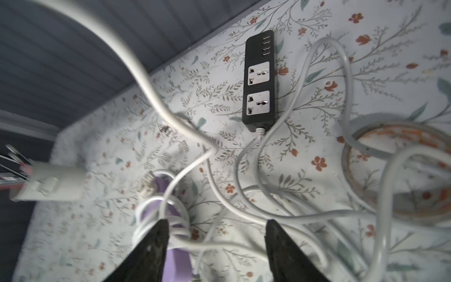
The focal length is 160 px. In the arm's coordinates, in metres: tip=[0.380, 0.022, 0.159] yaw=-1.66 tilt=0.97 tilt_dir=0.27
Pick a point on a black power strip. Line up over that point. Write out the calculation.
Black power strip: pixel (259, 88)
Going straight down, the gripper lands at: (263, 221)
Gap right in the image ≈ 0.016 m (as if seen from straight overhead; perspective puts the point's pixel left of the landing spot)
Gap up in the image ≈ 0.170 m
Image right, in the arm's axes = (cos(yaw), sin(yaw)) = (cos(-1.66), sin(-1.66)) = (-0.089, -0.996)
Image up, in the arm's axes = (-sin(yaw), cos(yaw)) = (0.996, -0.089)
Move = gap right × image right + gap up × image up = 0.016 × (-0.089, -0.996) + 0.170 × (0.996, -0.089) = (0.168, -0.031) m
New position = tip + move = (0.380, 0.022) + (0.168, -0.031) = (0.548, -0.009) m
Distance to move = √(0.168² + (-0.031)²) = 0.171 m
Lined up before moving (within 0.02 m)? 0.171 ≥ 0.02, so no
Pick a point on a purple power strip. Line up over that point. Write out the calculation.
Purple power strip: pixel (177, 272)
Going straight down, the gripper lands at: (263, 221)
Gap right in the image ≈ -0.094 m
Gap up in the image ≈ -0.051 m
Image right, in the arm's axes = (cos(yaw), sin(yaw)) = (cos(-1.66), sin(-1.66)) = (-0.089, -0.996)
Image up, in the arm's axes = (-sin(yaw), cos(yaw)) = (0.996, -0.089)
Move = gap right × image right + gap up × image up = -0.094 × (-0.089, -0.996) + (-0.051) × (0.996, -0.089) = (-0.042, 0.098) m
New position = tip + move = (0.380, 0.022) + (-0.042, 0.098) = (0.338, 0.120) m
Distance to move = √((-0.042)² + 0.098²) = 0.107 m
Lined up before moving (within 0.02 m)? 0.107 ≥ 0.02, so no
